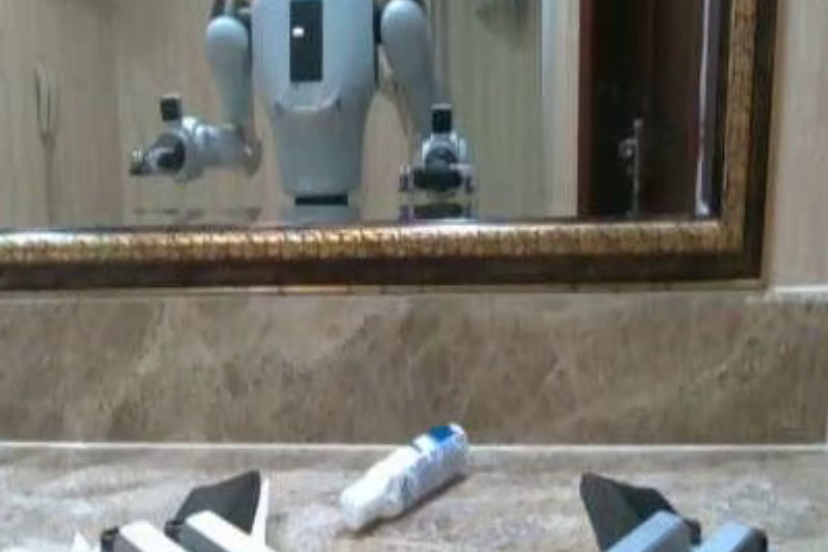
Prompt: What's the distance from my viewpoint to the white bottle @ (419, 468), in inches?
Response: About 23.7 in

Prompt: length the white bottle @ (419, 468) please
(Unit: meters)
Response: About 0.135 m

